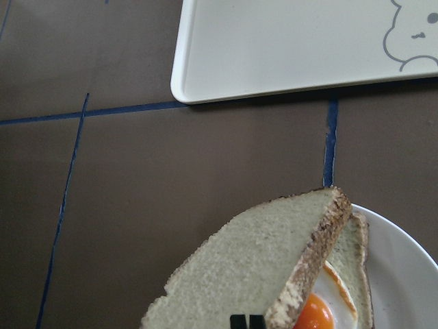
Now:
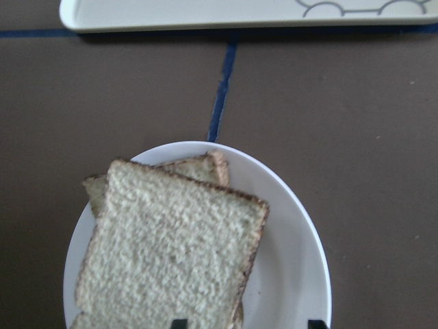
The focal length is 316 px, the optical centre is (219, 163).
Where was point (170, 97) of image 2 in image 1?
[280, 151]
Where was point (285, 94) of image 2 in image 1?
[394, 141]
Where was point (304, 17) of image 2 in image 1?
[401, 72]
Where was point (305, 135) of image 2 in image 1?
[421, 176]
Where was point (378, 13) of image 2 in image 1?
out of view
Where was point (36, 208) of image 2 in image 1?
[169, 257]
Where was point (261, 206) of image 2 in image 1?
moved
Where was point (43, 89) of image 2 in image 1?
[161, 153]
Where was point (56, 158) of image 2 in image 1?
[181, 212]
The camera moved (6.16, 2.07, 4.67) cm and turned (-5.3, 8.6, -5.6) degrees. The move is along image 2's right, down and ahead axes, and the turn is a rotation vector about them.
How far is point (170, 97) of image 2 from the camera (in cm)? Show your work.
Same point in image 1: (280, 151)
Lens distortion: small
Without the rotation = (280, 151) rotated by (5.3, -8.6, 5.6) degrees = (234, 126)
Disparity in x = 234 - 170 = 64 px
Pixels from centre = 234 - 219 = 15 px
Depth = (focal length × move right - pixels from centre × move ahead) / disparity = (316 × 6.16 - 15 × 4.67) / 64 = (1946.56 - 70.05) / 64 = 1876.51 / 64 = 29.3 cm
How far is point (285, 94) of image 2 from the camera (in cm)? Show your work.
Same point in image 1: (394, 141)
Lens distortion: small
Without the rotation = (394, 141) rotated by (5.3, -8.6, 5.6) degrees = (340, 128)
Disparity in x = 340 - 285 = 55 px
Pixels from centre = 340 - 219 = 121 px
Depth = (focal length × move right - pixels from centre × move ahead) / disparity = (316 × 6.16 - 121 × 4.67) / 55 = (1946.56 - 565.07) / 55 = 1381.49 / 55 = 25.1 cm
